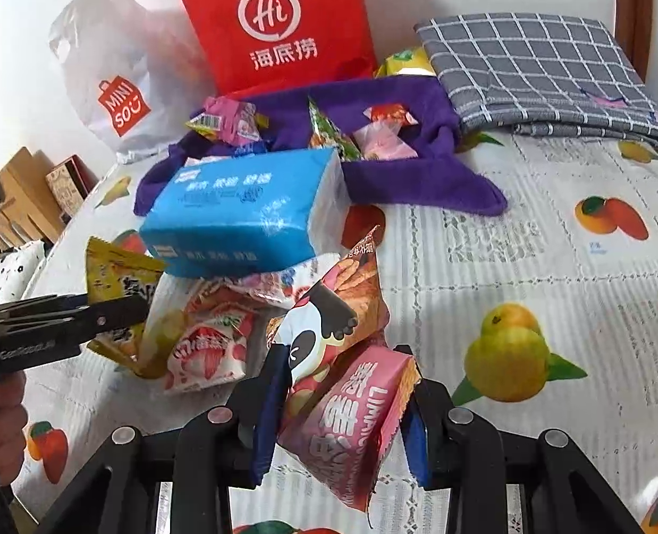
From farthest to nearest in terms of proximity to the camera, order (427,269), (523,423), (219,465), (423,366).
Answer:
(427,269) → (423,366) → (523,423) → (219,465)

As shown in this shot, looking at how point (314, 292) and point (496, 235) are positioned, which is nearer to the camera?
point (314, 292)

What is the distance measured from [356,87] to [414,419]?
1.338ft

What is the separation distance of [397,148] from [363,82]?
0.167 meters

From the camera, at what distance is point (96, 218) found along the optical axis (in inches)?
15.81

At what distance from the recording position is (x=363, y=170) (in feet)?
0.828

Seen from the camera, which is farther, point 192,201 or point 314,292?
point 192,201

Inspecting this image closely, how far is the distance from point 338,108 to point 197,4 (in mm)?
255

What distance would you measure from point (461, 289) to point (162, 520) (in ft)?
0.810

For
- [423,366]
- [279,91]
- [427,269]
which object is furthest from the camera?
[279,91]

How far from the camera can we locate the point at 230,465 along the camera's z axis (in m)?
0.066

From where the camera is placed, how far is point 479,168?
0.885ft

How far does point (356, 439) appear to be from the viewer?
0.082 metres

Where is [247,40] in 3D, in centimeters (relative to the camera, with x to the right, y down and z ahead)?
(-11.3, -30.6, 35.8)

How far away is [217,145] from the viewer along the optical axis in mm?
414

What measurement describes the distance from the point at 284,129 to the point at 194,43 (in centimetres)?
27.1

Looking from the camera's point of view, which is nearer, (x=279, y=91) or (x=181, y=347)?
(x=181, y=347)

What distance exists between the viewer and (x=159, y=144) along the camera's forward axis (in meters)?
0.474

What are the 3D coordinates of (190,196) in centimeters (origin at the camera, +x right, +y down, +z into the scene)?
(-10.8, -5.5, 23.6)

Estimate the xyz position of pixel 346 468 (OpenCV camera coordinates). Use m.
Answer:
(0.005, 0.061, 0.087)

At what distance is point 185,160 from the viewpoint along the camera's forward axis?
1.206ft

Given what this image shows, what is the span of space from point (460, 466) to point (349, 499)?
52mm

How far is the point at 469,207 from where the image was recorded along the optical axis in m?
0.238
